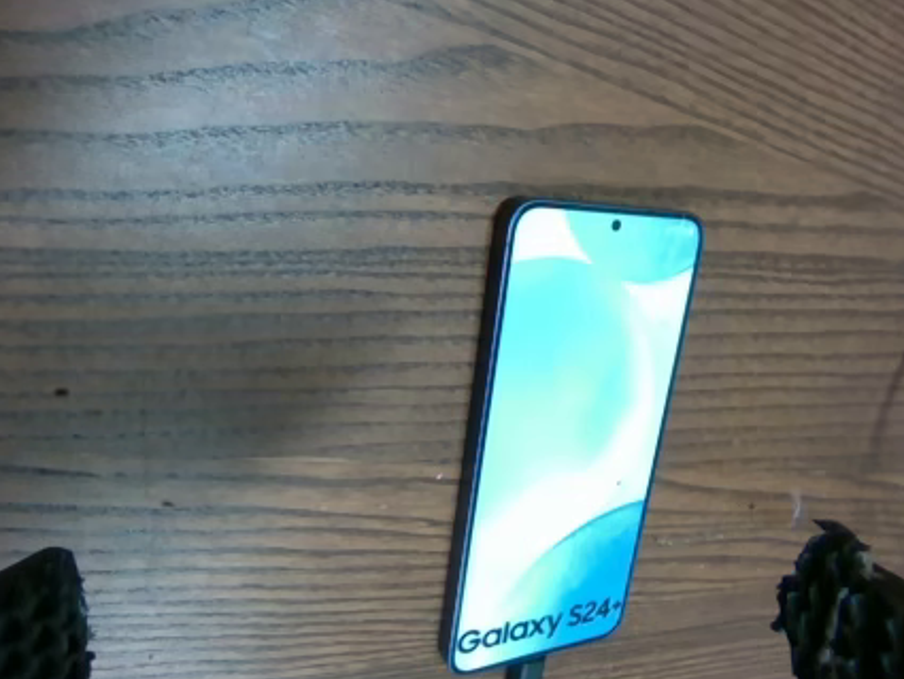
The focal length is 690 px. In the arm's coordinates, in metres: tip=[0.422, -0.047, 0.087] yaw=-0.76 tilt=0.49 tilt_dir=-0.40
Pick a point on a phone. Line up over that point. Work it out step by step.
Phone: at (594, 262)
Going straight down, the gripper lands at: (248, 377)
Gap right in the picture ≈ 0.102 m
Gap up in the picture ≈ 0.024 m
Picture right, in the arm's axes = (cos(yaw), sin(yaw)) = (cos(-0.76), sin(-0.76)) = (0.725, -0.689)
Picture up, in the arm's axes = (-sin(yaw), cos(yaw)) = (0.689, 0.725)
Move = gap right · picture right + gap up · picture up = 0.102 · (0.725, -0.689) + 0.024 · (0.689, 0.725) = (0.090, -0.053) m
Target = tip + move = (0.422, -0.047) + (0.090, -0.053) = (0.512, -0.100) m
Length of the move = √(0.090² + (-0.053)²) = 0.104 m
Already lined up (within 0.02 m)? 0.104 ≥ 0.02, so no
